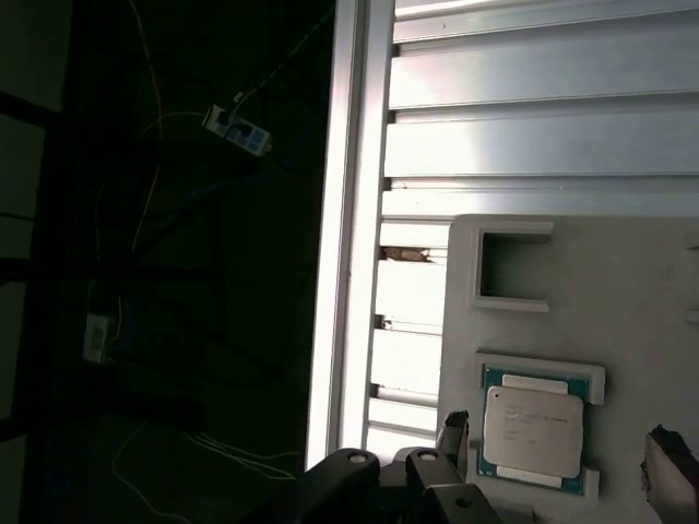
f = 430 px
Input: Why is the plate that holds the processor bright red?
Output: The plate holding the processor is grey, not bright red.
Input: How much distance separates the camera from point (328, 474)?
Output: approximately 0.102 m
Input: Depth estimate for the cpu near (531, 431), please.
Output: approximately 0.185 m
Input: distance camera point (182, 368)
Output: approximately 1.200 m
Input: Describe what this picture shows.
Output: A gripper is near a grey plate holding a computer processor on a slotted metal surface, with a dark floor, loose cables and power strips off to the left.
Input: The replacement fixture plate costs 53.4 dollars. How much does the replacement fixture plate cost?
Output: 53.4 dollars
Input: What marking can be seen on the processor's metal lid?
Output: The metal lid has small, faint lines of printed text on it.
